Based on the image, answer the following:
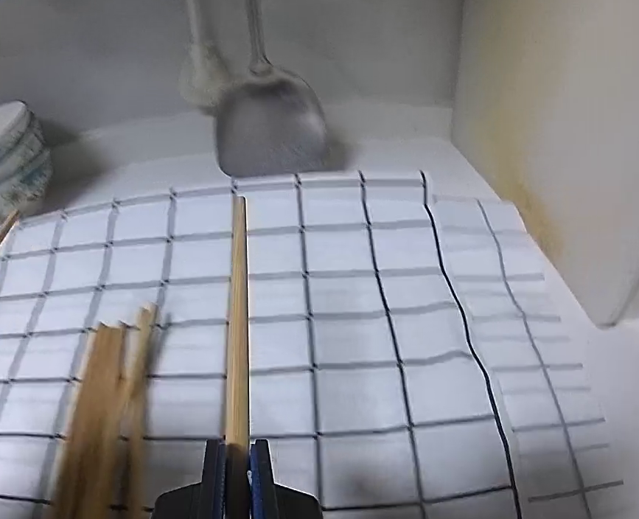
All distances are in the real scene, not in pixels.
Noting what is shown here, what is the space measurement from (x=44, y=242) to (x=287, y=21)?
29.0 cm

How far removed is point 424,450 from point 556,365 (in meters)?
0.108

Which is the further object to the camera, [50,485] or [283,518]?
[50,485]

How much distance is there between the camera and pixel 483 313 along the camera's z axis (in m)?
0.275

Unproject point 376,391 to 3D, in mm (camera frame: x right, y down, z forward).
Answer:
(31, 67, 227)

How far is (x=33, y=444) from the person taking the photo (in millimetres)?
195

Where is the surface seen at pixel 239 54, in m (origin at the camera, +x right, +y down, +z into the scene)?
(-0.066, -0.196, 0.395)

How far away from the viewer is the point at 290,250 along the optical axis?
0.312 metres

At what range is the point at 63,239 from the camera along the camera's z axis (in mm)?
312

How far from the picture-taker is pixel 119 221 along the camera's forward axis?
321 millimetres

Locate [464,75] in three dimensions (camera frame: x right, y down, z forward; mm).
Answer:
(149, -187, 413)

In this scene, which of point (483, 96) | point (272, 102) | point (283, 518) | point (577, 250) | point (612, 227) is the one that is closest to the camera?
point (283, 518)

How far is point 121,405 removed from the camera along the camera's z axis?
0.216 m

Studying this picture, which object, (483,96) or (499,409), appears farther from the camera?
(483,96)

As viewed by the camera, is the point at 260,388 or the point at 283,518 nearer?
the point at 283,518

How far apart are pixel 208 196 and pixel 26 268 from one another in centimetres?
15.3

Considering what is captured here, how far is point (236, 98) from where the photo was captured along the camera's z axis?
346 mm

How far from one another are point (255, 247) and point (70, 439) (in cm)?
17.5

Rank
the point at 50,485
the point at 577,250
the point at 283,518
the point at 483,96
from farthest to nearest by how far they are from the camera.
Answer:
the point at 483,96
the point at 577,250
the point at 50,485
the point at 283,518

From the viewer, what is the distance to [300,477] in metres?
0.192

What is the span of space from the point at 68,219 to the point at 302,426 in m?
0.251

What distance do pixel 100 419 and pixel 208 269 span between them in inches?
4.97

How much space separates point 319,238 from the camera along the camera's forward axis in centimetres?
31.7
